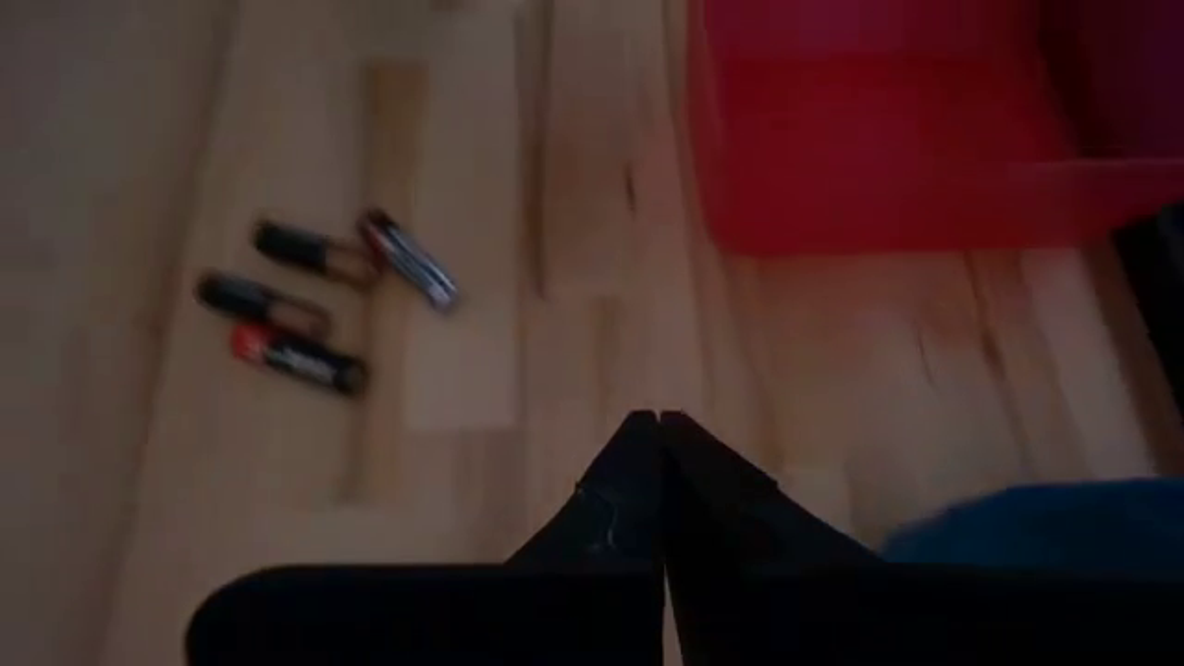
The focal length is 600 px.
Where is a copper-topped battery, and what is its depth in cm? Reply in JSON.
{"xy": [232, 295], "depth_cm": 22.2}
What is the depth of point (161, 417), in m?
0.220
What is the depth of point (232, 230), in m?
0.245
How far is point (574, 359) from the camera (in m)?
0.228
